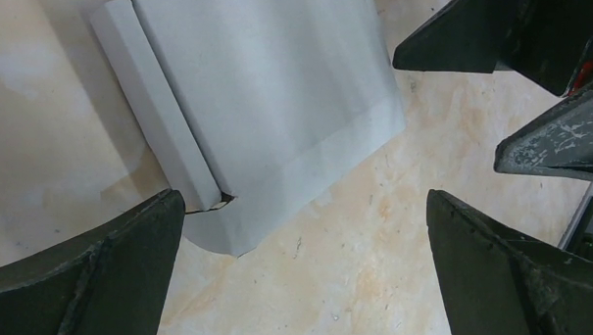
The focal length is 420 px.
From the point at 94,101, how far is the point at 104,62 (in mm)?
15

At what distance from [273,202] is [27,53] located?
10.2cm

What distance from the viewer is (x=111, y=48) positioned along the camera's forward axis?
0.480 feet

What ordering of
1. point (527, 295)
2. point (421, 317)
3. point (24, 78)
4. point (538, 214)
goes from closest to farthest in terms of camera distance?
point (527, 295)
point (24, 78)
point (421, 317)
point (538, 214)

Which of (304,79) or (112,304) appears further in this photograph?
(304,79)

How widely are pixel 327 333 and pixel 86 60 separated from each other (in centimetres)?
18.3

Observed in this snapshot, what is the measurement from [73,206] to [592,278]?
0.154 metres

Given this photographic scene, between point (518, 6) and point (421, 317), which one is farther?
point (421, 317)

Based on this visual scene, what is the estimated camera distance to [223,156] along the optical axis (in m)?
0.156

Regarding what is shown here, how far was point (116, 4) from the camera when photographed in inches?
5.39

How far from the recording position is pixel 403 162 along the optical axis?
0.280m

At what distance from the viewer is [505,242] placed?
0.097 metres

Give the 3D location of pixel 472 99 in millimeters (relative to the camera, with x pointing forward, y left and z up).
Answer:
(340, -144, 56)

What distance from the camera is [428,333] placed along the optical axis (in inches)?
12.07

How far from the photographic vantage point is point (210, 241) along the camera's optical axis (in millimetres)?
166

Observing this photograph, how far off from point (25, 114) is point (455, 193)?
0.933 ft

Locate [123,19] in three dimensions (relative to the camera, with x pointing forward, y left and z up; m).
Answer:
(0.138, 0.057, 0.049)

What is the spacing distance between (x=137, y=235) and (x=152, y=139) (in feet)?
0.186

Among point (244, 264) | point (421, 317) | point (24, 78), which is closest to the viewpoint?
point (24, 78)

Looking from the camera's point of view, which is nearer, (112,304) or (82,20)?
(112,304)

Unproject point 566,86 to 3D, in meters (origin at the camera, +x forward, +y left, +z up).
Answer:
(0.208, -0.136, 0.041)

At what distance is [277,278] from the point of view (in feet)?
0.706

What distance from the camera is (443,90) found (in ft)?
1.021
